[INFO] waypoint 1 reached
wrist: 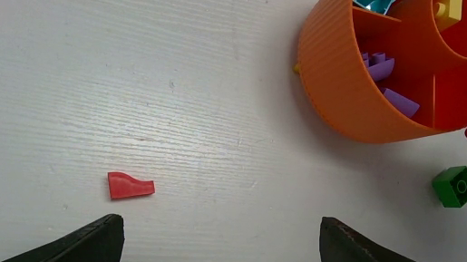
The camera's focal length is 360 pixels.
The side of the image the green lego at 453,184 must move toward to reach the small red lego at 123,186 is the left.
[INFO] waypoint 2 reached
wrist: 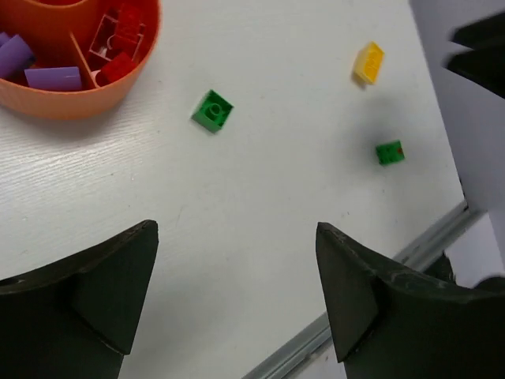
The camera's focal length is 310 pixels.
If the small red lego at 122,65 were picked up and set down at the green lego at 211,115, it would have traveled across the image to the right.
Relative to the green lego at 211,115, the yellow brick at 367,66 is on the right in the image.
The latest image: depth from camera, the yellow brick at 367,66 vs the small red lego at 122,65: farther
